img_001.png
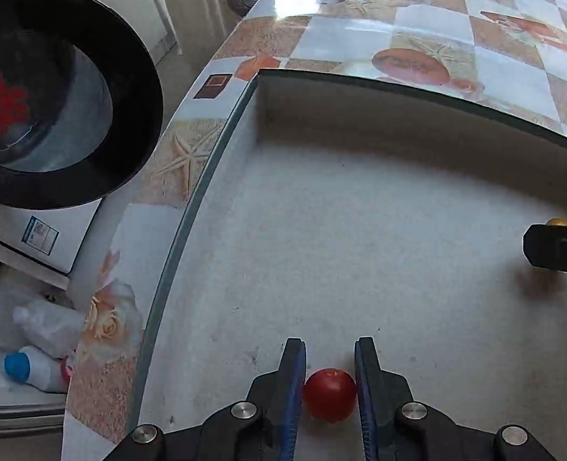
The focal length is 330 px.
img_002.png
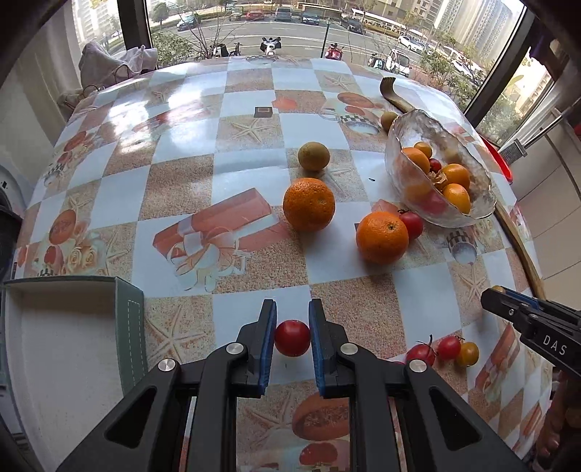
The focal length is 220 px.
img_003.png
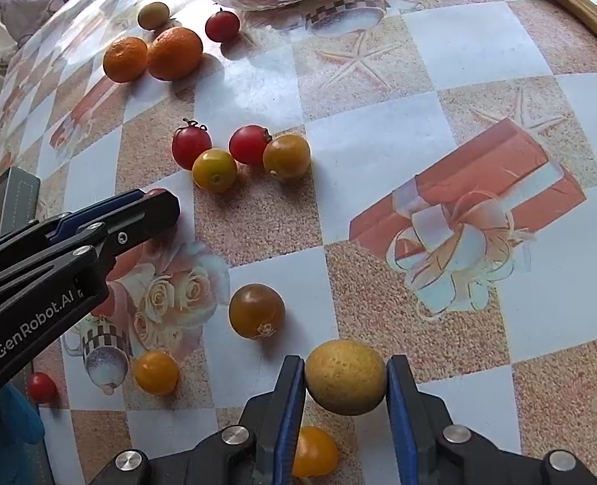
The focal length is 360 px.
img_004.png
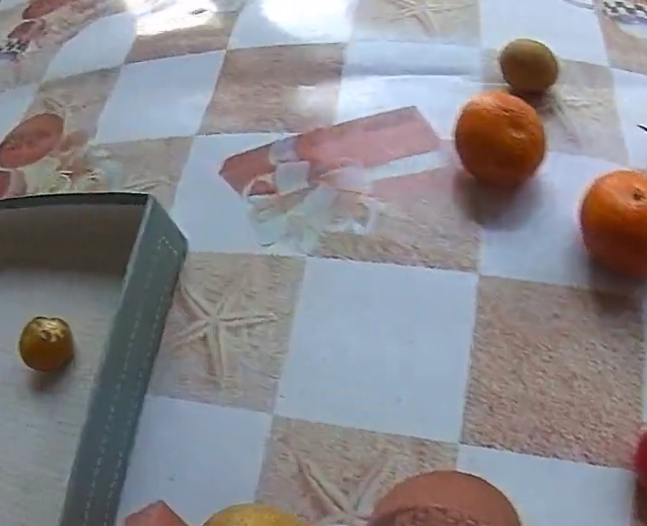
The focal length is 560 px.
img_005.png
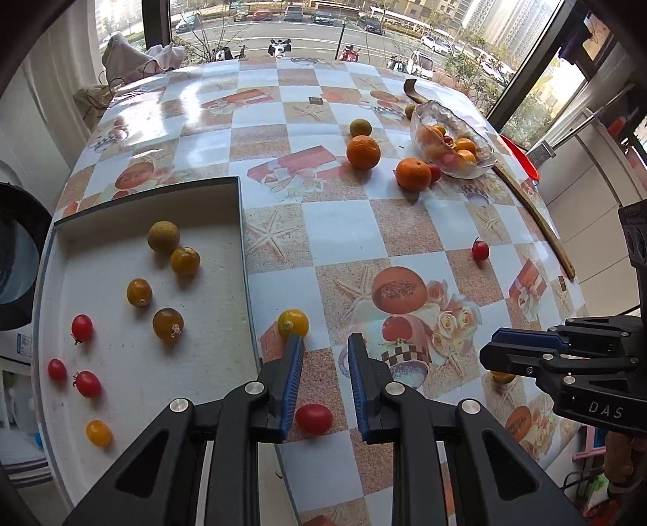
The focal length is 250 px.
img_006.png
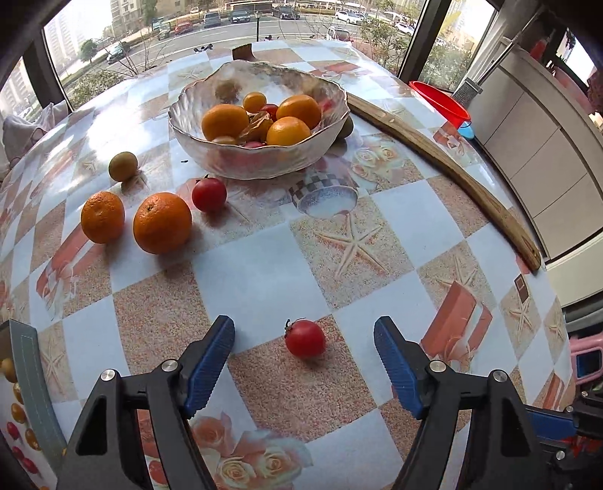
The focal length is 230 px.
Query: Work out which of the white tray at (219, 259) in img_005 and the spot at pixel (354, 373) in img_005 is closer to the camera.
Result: The spot at pixel (354, 373) in img_005
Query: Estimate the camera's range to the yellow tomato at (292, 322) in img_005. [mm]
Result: ~160 mm
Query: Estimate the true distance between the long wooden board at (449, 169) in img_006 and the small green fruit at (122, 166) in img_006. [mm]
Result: ~289 mm
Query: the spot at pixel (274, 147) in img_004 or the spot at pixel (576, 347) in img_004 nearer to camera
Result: The spot at pixel (576, 347) in img_004
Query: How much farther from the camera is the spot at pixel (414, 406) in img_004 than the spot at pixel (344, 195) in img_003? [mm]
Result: 30 mm
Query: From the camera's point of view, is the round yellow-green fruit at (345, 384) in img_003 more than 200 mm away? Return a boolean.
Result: False
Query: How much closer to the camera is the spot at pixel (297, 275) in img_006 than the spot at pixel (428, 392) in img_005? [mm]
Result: 38 mm
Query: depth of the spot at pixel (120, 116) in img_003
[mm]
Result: ~234 mm
